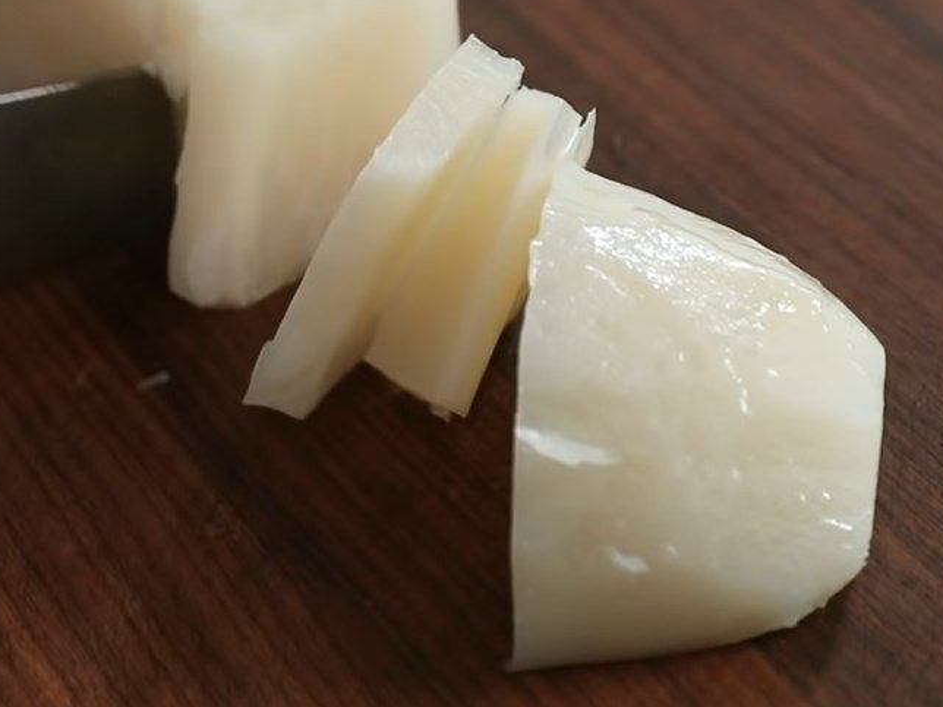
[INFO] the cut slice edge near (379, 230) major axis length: 65 mm.
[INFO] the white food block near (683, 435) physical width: 64 mm.
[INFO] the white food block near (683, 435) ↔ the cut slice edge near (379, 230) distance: 56 mm.
